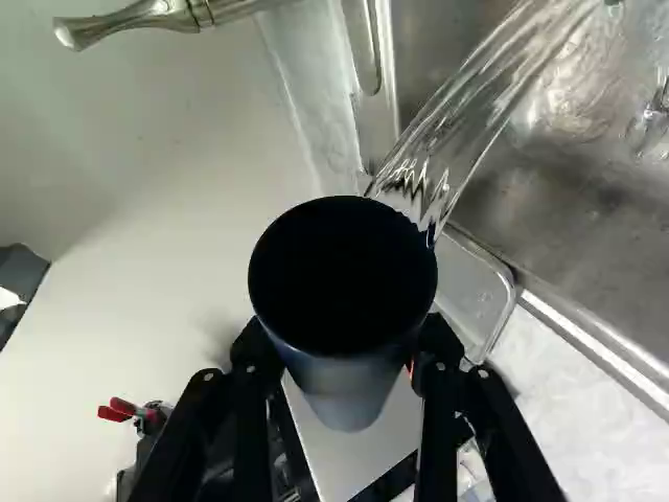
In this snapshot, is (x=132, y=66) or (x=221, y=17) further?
(x=132, y=66)

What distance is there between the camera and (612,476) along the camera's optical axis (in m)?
0.27

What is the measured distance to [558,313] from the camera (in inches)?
9.44

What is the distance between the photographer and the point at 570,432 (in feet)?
1.00

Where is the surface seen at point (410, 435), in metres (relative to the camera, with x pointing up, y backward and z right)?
(-0.251, -0.355, 0.096)

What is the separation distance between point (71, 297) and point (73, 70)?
0.35m

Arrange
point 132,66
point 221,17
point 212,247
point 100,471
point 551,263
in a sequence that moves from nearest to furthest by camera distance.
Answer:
point 221,17 < point 551,263 < point 132,66 < point 212,247 < point 100,471

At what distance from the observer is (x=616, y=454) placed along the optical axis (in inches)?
9.91

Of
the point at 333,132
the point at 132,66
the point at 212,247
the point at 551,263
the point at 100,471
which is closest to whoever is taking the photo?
the point at 551,263

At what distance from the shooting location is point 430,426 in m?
0.10

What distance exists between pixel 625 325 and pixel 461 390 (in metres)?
0.20

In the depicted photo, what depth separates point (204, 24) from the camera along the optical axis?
225 mm

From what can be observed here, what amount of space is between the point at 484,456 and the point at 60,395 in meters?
0.79

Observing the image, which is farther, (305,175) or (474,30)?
(305,175)

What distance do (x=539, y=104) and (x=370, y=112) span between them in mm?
232

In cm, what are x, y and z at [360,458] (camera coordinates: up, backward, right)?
(-28.0, -34.9, 2.3)

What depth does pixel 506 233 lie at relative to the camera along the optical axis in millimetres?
297

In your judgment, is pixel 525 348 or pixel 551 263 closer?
pixel 551 263

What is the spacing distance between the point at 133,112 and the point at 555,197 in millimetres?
550

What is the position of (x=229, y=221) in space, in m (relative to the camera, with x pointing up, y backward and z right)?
(0.072, -0.458, -0.209)

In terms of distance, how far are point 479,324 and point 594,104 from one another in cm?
31.3

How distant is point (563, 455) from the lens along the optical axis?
1.109 ft

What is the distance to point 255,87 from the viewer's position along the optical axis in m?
0.36
